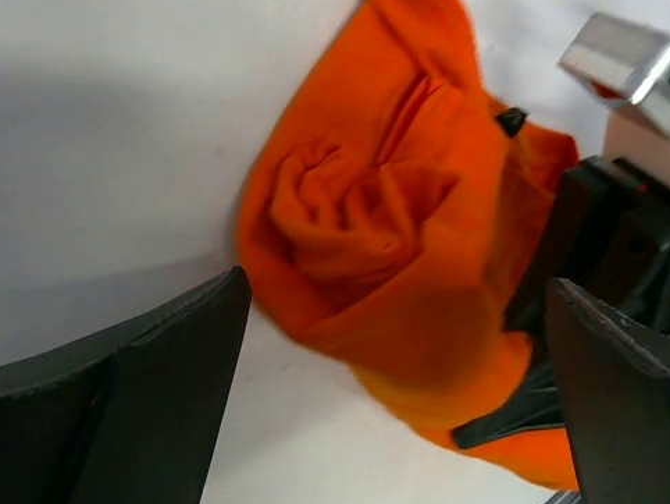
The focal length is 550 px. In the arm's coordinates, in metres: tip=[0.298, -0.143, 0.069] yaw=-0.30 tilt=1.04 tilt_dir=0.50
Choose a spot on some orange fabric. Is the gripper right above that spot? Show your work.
Orange fabric: at (394, 210)
Going straight down, the gripper lands at: (311, 261)
Offset right in the image ~ 0.025 m
Offset up in the image ~ 0.014 m
Image right, in the arm's axes = (cos(yaw), sin(yaw)) = (cos(-0.30), sin(-0.30)) = (0.955, -0.296)
Image up, in the arm's axes = (-sin(yaw), cos(yaw)) = (0.296, 0.955)
Move = offset right * image right + offset up * image up = 0.025 * (0.955, -0.296) + 0.014 * (0.296, 0.955) = (0.028, 0.006) m
New position = tip + move = (0.298, -0.143) + (0.028, 0.006) = (0.326, -0.137) m
Length of the move = sqrt(0.028**2 + 0.006**2) = 0.029 m
Lined up (within 0.02 m)? 0.029 >= 0.02, so no
